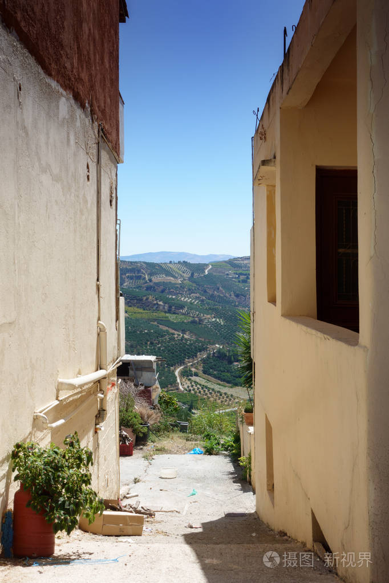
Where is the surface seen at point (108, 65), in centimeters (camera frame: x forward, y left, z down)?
(834, 141, -372)

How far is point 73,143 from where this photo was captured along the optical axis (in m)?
6.08

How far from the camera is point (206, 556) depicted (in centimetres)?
422

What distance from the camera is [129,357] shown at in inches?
1052

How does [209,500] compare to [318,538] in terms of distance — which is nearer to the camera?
[318,538]

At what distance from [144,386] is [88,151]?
66.0 ft

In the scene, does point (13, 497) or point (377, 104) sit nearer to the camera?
point (377, 104)

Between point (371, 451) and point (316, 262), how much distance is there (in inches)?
141

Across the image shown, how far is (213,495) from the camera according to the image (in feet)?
39.3

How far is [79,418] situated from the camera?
6.52 m

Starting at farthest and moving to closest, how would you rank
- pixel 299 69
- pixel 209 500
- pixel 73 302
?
pixel 209 500 → pixel 73 302 → pixel 299 69

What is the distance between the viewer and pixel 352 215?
633cm

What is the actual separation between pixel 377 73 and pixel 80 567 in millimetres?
3820

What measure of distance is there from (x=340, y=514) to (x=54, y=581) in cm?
191

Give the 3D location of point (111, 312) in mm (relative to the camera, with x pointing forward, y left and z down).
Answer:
(8859, 1447, 358)

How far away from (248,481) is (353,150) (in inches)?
398

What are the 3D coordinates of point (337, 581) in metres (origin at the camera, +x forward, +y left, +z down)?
(3.22, -0.91, 1.84)

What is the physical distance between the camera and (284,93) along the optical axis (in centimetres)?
555

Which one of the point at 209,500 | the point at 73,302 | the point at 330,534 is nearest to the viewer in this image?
the point at 330,534

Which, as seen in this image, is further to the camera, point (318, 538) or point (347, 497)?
point (318, 538)

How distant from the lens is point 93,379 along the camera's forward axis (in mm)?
6637

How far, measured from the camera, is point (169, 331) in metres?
73.8

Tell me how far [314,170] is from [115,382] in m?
5.62
